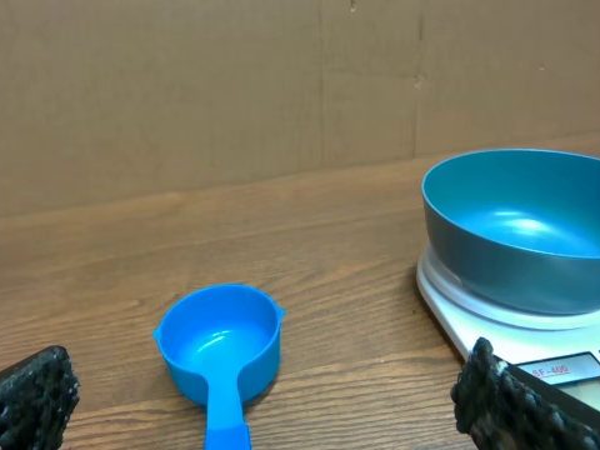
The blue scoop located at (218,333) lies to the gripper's left.
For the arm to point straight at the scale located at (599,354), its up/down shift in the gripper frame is 0.121m down.
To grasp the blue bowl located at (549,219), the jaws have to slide right.
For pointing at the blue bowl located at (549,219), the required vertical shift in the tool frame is down.
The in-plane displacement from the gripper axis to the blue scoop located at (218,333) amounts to 0.046m left and 0.152m down.
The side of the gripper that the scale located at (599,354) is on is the right.
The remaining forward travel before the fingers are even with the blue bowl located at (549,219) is 0.254m.
